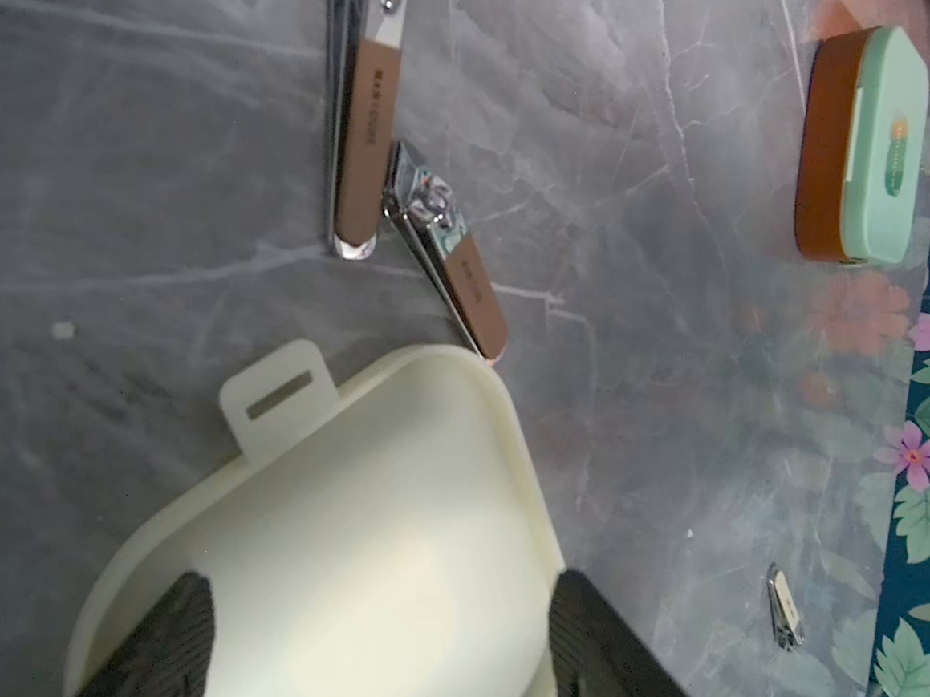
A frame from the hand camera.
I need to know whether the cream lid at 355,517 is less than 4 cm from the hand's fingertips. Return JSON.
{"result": true}
